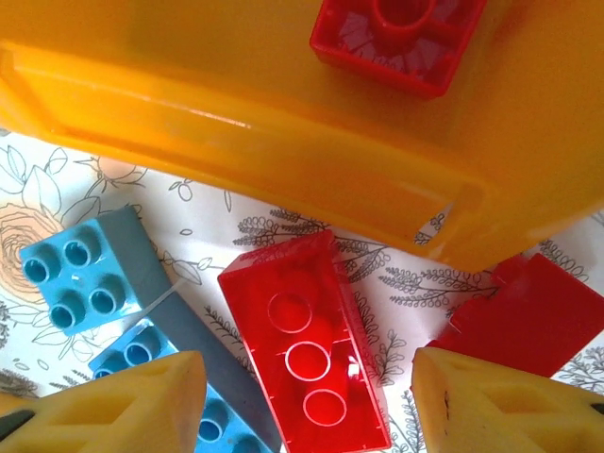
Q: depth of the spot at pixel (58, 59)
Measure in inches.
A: 2.7 inches
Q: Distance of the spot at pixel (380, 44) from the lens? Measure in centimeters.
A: 8.2 centimeters
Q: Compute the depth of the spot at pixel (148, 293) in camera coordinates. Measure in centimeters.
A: 11.7 centimeters
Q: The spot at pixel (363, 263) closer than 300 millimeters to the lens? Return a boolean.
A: true
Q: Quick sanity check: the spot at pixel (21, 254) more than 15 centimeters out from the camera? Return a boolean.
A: false
